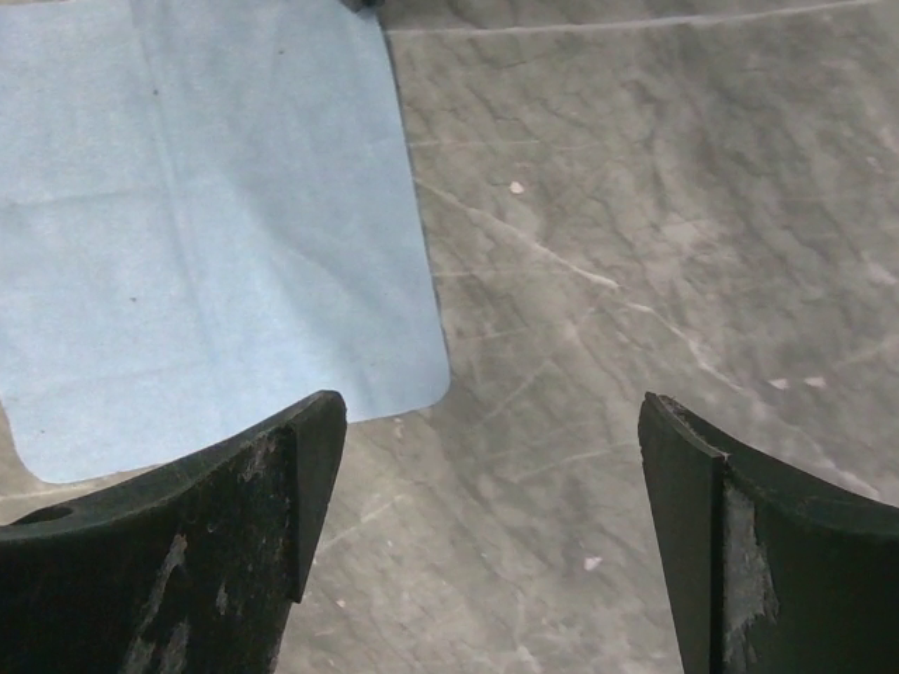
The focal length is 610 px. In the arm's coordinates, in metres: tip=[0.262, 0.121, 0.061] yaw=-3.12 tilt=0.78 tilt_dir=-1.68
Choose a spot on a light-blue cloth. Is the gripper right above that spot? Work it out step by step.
Light-blue cloth: at (166, 150)
Going straight down, the gripper lands at: (476, 372)
Offset right in the picture ≈ -0.094 m
Offset up in the picture ≈ 0.070 m
Picture right, in the arm's axes = (cos(yaw), sin(yaw)) = (cos(-3.12), sin(-3.12)) = (-1.000, -0.022)
Picture up, in the arm's axes = (-sin(yaw), cos(yaw)) = (0.022, -1.000)
Move = offset right × picture right + offset up × picture up = -0.094 × (-1.000, -0.022) + 0.070 × (0.022, -1.000) = (0.096, -0.068) m
New position = tip + move = (0.262, 0.121) + (0.096, -0.068) = (0.358, 0.053) m
Distance to move = √(0.096² + (-0.068)²) = 0.118 m
Lined up (within 0.02 m)? 0.118 ≥ 0.02, so no
